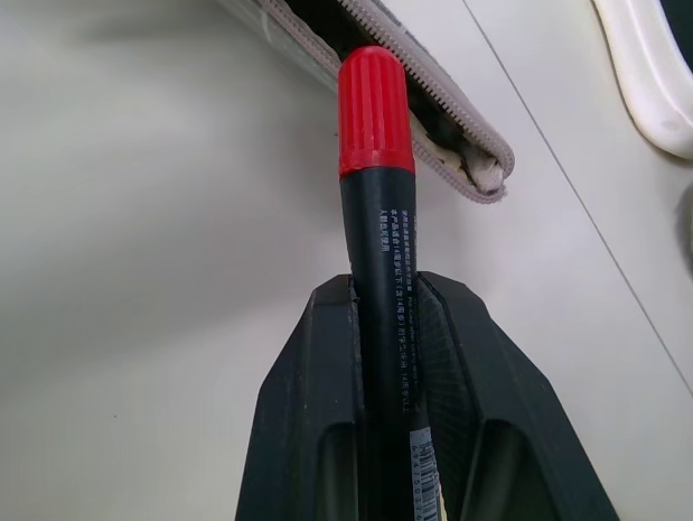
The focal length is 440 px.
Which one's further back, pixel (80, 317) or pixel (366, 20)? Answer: pixel (80, 317)
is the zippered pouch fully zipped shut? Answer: no, it's open.
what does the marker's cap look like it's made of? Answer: it looks like it's made of ridged plastic.
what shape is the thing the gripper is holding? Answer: long and cylindrical
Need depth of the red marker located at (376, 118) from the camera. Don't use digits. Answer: nine centimetres
